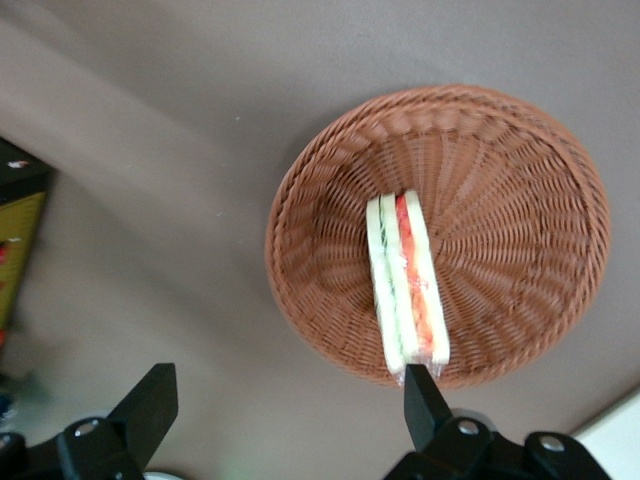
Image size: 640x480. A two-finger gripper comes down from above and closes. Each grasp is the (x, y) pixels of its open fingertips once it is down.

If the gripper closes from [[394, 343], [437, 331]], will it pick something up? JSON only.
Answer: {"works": false, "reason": "too_narrow"}

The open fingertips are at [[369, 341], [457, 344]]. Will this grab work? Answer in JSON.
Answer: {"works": true}

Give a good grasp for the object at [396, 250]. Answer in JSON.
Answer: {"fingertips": [[368, 321], [451, 301]]}

